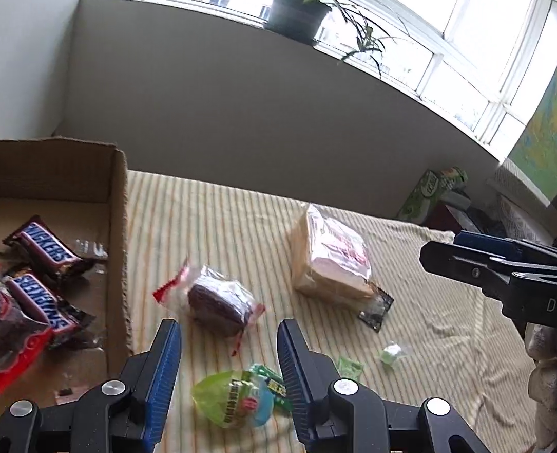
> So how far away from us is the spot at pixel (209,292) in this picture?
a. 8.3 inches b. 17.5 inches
a
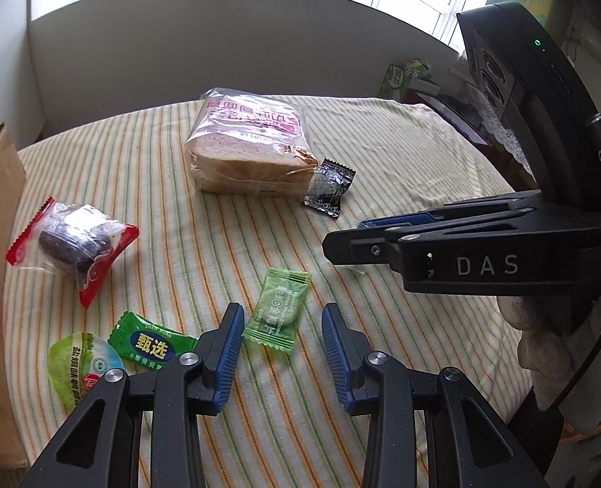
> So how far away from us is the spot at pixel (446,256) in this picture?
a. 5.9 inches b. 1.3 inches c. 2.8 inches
c
